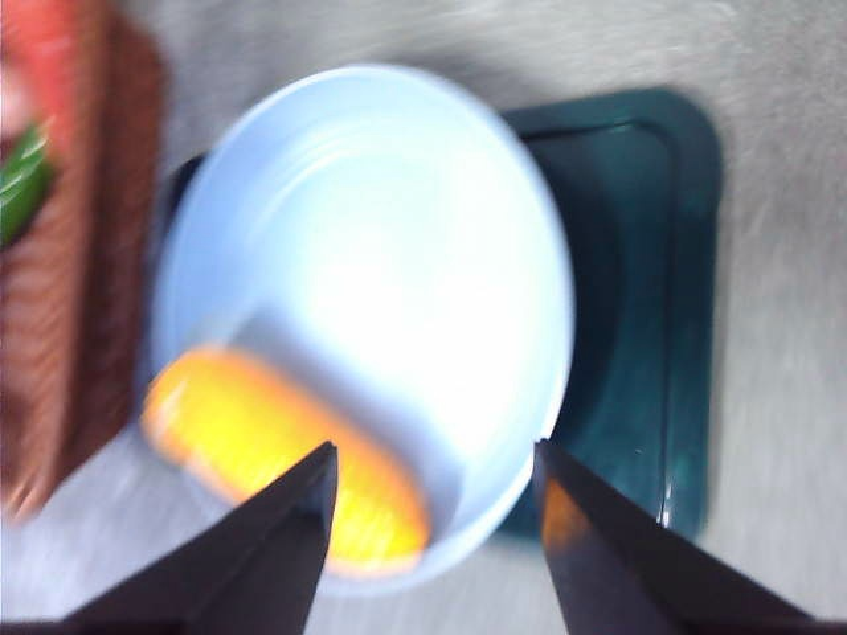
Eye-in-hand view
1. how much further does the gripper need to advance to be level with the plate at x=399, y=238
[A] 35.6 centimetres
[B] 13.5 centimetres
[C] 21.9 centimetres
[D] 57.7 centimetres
[B] 13.5 centimetres
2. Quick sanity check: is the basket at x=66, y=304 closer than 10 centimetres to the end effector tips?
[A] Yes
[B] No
[B] No
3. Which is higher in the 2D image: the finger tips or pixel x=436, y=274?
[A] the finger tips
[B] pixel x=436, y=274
[B] pixel x=436, y=274
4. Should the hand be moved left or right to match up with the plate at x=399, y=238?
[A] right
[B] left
[B] left
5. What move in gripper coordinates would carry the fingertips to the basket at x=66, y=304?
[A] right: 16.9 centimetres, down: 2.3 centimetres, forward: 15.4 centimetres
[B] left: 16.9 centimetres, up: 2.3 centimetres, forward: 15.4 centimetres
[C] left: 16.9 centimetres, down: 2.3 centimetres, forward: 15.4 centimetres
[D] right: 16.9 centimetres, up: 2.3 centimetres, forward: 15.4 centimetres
[C] left: 16.9 centimetres, down: 2.3 centimetres, forward: 15.4 centimetres
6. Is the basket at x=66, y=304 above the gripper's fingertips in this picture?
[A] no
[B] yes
[B] yes
